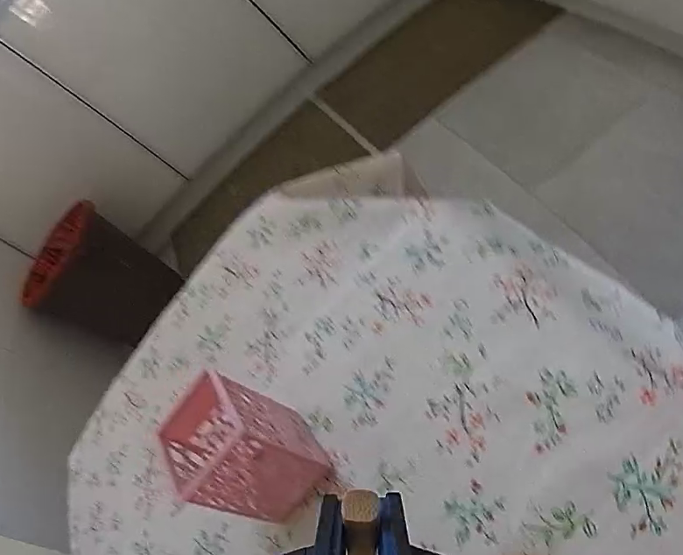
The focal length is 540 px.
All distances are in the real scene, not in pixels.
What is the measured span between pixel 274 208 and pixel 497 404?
0.350m

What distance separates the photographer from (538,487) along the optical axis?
289mm

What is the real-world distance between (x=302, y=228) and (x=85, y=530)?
445 millimetres

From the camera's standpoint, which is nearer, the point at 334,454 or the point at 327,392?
the point at 334,454

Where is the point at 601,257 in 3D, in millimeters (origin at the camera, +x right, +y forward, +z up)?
(327, 631, 36)

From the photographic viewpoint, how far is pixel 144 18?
1003 mm

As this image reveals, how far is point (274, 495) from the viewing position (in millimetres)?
368

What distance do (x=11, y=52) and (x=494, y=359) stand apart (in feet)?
3.682

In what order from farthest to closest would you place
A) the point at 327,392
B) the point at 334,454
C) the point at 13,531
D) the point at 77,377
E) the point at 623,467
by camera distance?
the point at 77,377 > the point at 13,531 > the point at 327,392 > the point at 334,454 > the point at 623,467

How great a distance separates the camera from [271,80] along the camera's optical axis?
1.209m

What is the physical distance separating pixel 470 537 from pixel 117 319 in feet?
3.230

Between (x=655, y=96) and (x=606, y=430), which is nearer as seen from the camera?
(x=606, y=430)

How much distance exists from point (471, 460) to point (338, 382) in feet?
0.455

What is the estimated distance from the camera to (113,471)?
567 mm

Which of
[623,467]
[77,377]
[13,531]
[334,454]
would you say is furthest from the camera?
[77,377]

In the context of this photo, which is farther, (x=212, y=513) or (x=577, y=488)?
(x=212, y=513)

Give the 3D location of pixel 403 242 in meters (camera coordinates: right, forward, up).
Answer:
(0.053, 0.465, 0.030)

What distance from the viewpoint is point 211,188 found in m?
1.328

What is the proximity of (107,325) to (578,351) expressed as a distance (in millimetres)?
1023

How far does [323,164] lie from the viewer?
43.44 inches

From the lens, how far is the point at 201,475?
32.2cm

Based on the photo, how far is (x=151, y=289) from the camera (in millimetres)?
1133

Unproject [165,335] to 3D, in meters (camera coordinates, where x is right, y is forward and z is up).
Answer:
(-0.205, 0.606, -0.063)
